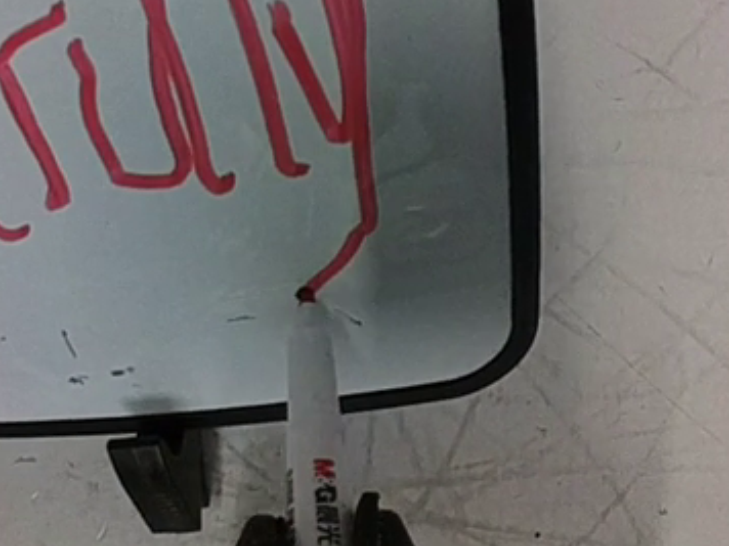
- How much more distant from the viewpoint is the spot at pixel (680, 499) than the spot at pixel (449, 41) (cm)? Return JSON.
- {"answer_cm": 6.4}
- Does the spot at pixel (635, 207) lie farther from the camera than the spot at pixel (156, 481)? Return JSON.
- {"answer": true}
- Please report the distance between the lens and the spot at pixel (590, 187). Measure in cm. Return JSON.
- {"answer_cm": 19.6}
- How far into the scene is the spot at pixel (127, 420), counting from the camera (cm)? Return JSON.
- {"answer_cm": 15.8}
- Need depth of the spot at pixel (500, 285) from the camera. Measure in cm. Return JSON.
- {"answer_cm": 13.5}
